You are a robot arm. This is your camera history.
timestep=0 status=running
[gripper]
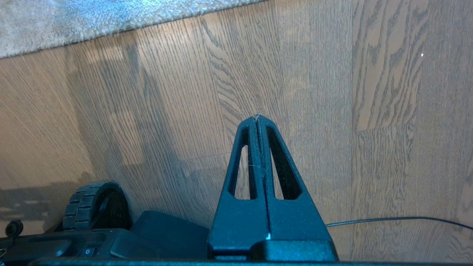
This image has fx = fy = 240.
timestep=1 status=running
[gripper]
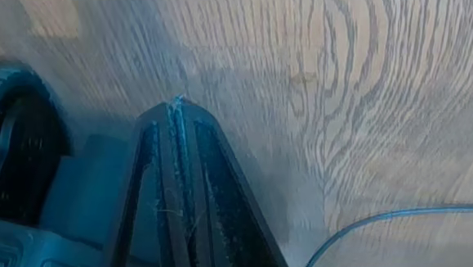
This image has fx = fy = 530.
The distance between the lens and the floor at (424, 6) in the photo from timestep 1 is 355 mm.
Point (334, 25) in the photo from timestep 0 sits 400 mm from the camera.
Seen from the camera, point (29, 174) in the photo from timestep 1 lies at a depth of 480 mm.
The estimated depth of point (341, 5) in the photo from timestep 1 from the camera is 365 mm.
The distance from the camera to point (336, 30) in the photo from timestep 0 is 403 mm.
